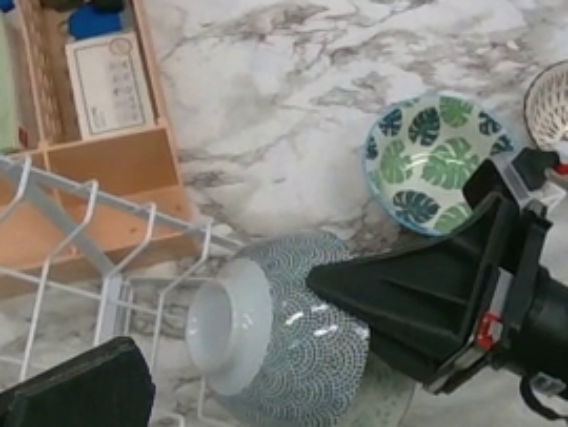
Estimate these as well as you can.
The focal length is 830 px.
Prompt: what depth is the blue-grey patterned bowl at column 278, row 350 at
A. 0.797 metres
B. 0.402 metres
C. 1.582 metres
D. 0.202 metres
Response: B. 0.402 metres

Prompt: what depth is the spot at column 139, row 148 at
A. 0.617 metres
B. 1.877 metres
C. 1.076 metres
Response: A. 0.617 metres

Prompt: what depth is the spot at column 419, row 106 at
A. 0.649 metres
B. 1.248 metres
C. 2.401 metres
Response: A. 0.649 metres

